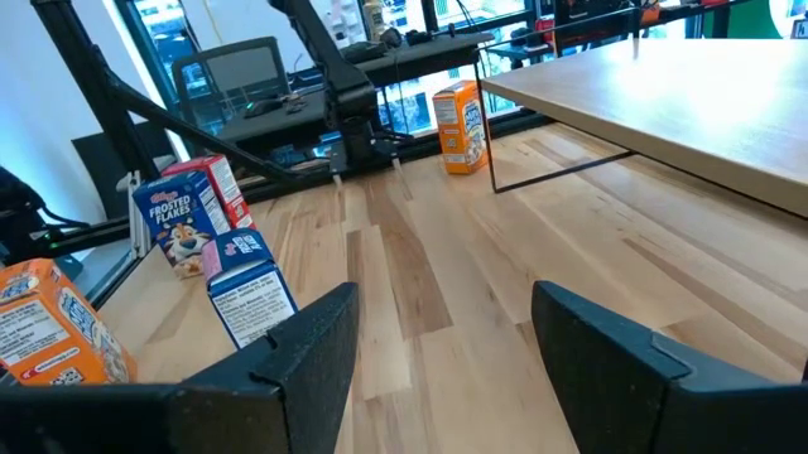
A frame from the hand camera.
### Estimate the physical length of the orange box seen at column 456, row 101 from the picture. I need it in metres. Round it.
0.13 m

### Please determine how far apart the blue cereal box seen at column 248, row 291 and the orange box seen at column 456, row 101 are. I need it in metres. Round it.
0.43 m

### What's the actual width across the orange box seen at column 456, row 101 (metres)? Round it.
0.07 m

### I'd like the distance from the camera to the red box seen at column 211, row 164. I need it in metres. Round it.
0.53 m

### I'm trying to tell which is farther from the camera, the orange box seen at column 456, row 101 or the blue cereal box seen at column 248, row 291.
the orange box

